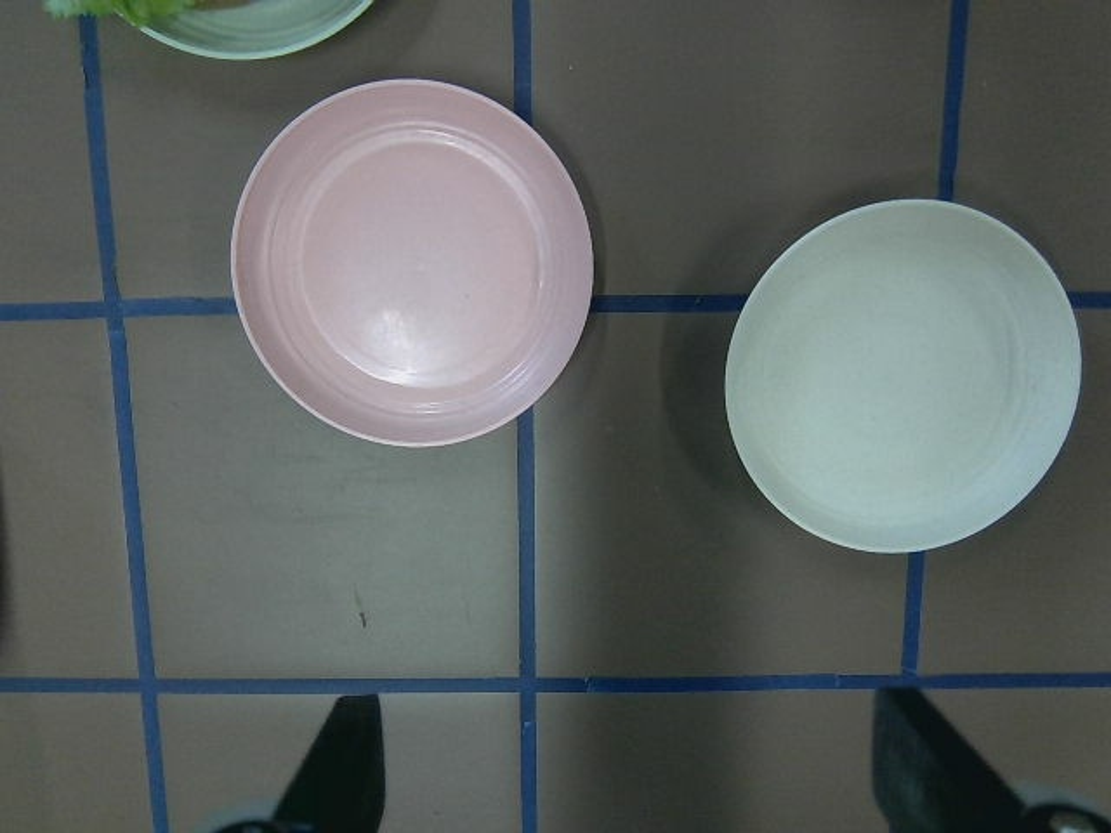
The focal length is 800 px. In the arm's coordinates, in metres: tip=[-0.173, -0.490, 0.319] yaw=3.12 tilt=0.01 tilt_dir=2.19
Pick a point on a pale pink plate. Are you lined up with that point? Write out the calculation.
Pale pink plate: pixel (414, 261)
Going straight down, the gripper lands at: (581, 448)
Gap right in the picture: about -0.095 m
Gap up in the picture: about 0.114 m
Picture right, in the arm's axes = (cos(yaw), sin(yaw)) = (cos(3.12), sin(3.12)) = (-1.000, 0.022)
Picture up, in the arm's axes = (-sin(yaw), cos(yaw)) = (-0.022, -1.000)
Move = gap right * picture right + gap up * picture up = -0.095 * (-1.000, 0.022) + 0.114 * (-0.022, -1.000) = (0.092, -0.116) m
Target = tip + move = (-0.173, -0.490) + (0.092, -0.116) = (-0.081, -0.606) m
Length of the move = sqrt(0.092^2 + (-0.116)^2) = 0.148 m
Lined up (within 0.02 m)? 0.148 >= 0.02, so no
